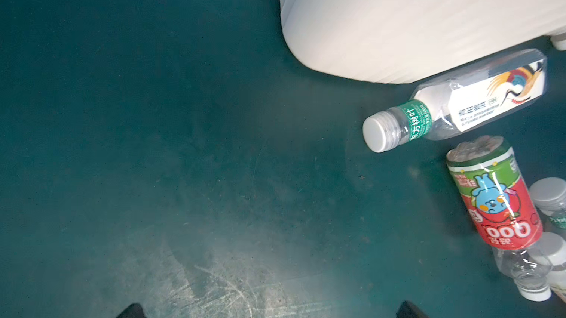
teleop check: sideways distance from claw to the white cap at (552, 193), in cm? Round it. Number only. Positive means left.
-37
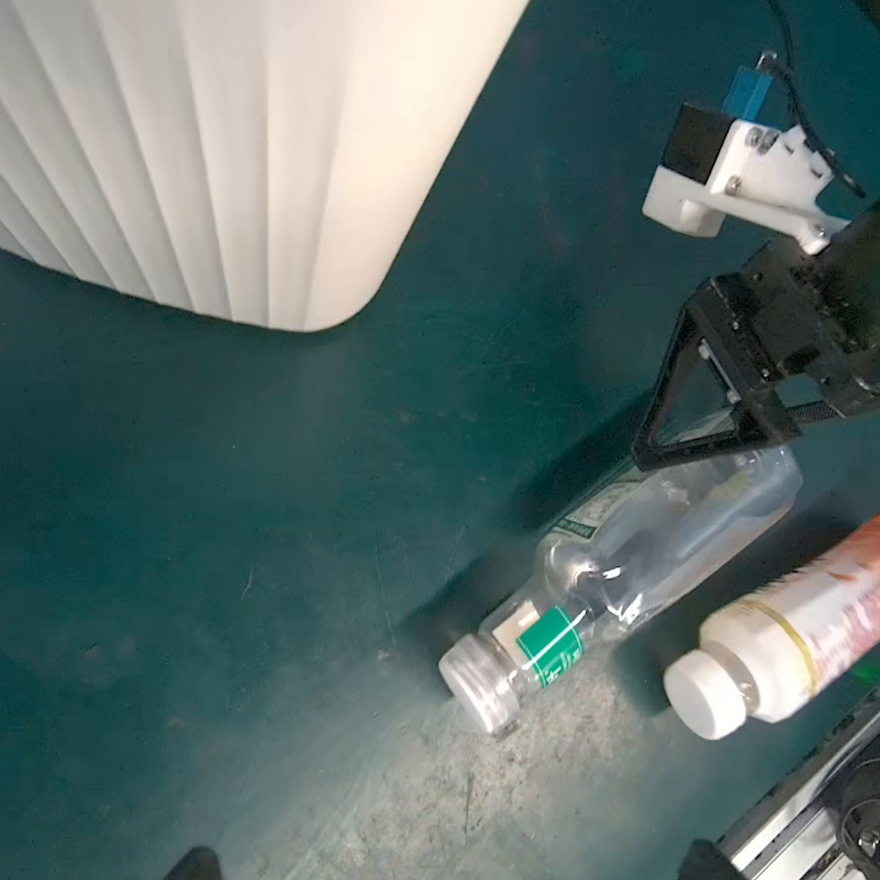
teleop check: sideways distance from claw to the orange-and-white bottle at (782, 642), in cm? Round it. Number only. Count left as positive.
-16
